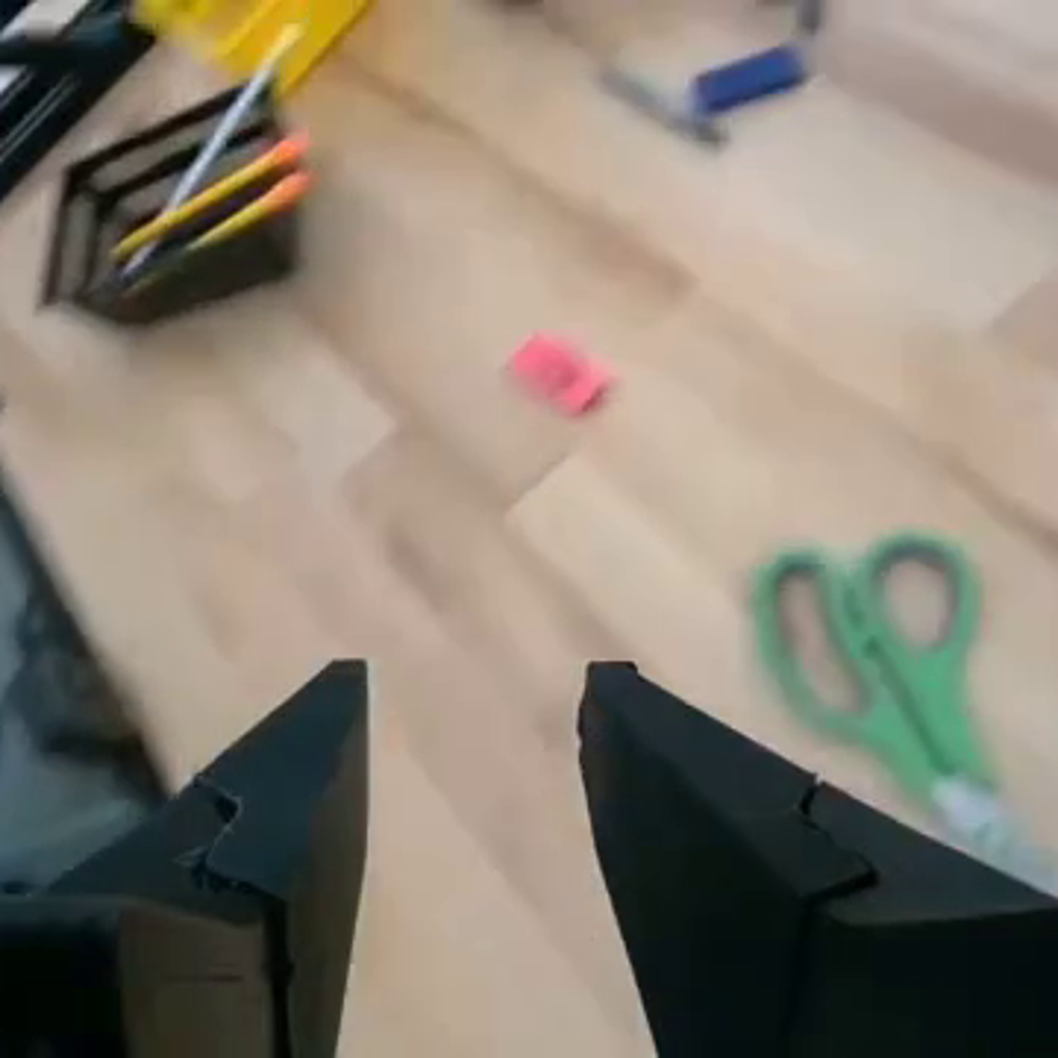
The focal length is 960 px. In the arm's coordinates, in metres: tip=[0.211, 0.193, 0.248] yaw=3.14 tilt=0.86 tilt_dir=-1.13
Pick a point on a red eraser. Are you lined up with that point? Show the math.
Red eraser: at (568, 380)
Spot straight below the gripper: (767, 852)
Gap right in the image ≈ -0.056 m
Gap up in the image ≈ 0.206 m
Image right, in the arm's axes = (cos(yaw), sin(yaw)) = (cos(3.14), sin(3.14)) = (-1.000, 0.002)
Image up, in the arm's axes = (-sin(yaw), cos(yaw)) = (-0.002, -1.000)
Move = gap right × image right + gap up × image up = -0.056 × (-1.000, 0.002) + 0.206 × (-0.002, -1.000) = (0.056, -0.206) m
New position = tip + move = (0.211, 0.193) + (0.056, -0.206) = (0.267, -0.013) m
Length of the move = √(0.056² + (-0.206)²) = 0.213 m
Lined up (within 0.02 m)? 0.213 ≥ 0.02, so no
